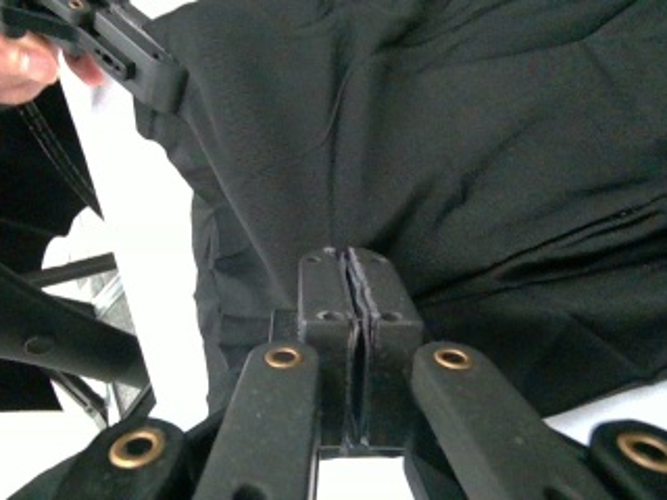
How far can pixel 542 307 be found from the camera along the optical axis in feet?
0.327

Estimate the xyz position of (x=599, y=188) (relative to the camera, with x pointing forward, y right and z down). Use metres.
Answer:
(0.105, 0.058, -0.014)

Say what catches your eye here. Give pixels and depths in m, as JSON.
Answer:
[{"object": "shorts", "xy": [482, 136], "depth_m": 0.130}]

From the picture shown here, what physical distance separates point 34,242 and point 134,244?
1.195 meters

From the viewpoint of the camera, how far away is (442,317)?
4.57 inches

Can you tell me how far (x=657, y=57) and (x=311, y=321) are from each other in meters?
0.099

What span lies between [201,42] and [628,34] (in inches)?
5.74

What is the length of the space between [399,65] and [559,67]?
53mm

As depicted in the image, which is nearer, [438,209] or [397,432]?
[397,432]

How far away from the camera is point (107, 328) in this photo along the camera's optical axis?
0.423m

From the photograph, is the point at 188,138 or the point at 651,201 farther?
the point at 188,138

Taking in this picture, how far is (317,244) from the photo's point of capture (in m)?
0.151

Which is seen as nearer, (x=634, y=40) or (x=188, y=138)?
(x=634, y=40)

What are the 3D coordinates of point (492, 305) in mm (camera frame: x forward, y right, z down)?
(108, 37, 13)

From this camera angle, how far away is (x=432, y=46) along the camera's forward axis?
6.18 inches

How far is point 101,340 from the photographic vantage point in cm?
41.4

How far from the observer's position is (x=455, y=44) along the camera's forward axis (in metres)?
0.151

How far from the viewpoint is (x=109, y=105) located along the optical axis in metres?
0.259
